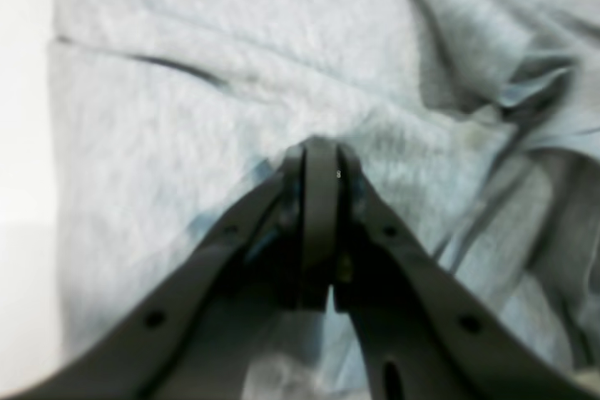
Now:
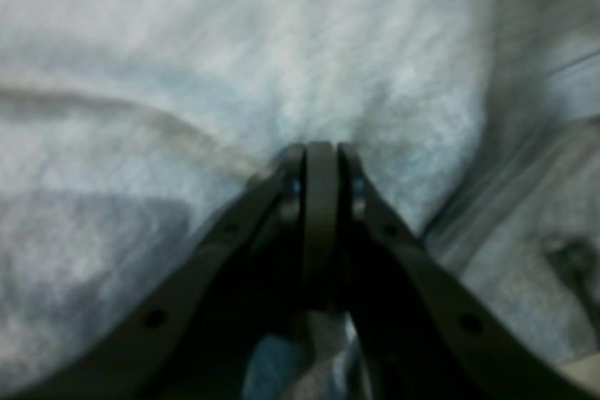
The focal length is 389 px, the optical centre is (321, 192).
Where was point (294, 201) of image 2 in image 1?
on the gripper
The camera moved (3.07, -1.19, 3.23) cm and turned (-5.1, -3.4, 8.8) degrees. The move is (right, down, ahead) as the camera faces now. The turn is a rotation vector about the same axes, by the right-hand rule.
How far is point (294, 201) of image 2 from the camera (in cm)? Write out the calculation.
Same point in image 1: it moves with the camera, so can't triangulate
Estimated depth ~ 9.4 cm
